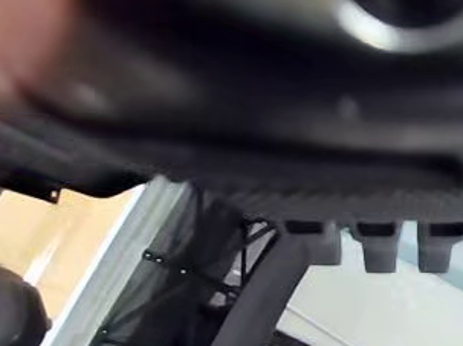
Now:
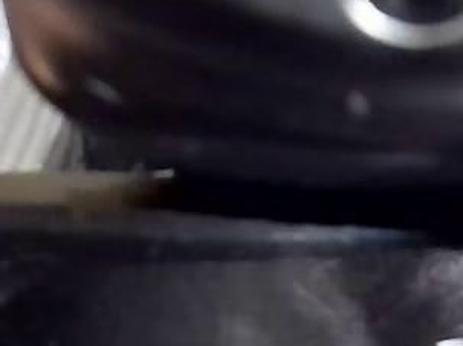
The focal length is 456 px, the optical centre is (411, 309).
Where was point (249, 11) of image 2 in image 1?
on the gripper
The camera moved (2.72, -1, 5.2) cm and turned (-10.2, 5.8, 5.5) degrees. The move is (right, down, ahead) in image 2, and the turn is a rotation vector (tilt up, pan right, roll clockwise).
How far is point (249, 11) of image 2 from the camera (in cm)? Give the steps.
Match in image 1: it moves with the camera, so can't triangulate
Depth by eye ≈ 3.7 cm
